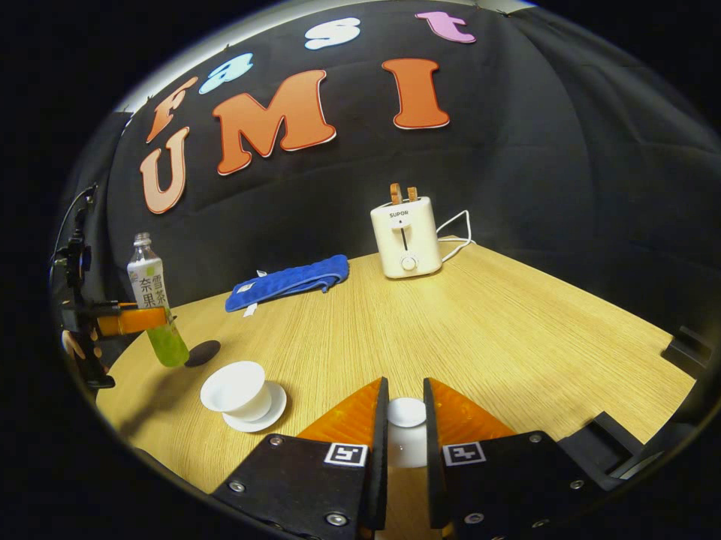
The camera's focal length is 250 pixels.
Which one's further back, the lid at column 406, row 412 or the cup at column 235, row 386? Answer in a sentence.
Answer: It's the cup.
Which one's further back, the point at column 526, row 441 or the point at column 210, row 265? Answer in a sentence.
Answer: It's the point at column 210, row 265.
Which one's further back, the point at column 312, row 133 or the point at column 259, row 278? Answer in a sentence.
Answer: It's the point at column 259, row 278.
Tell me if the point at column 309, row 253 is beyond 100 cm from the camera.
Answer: no
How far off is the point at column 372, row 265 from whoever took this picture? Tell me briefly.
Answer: About 70.0 cm.
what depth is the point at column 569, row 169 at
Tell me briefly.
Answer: Estimated at 46.4 cm.
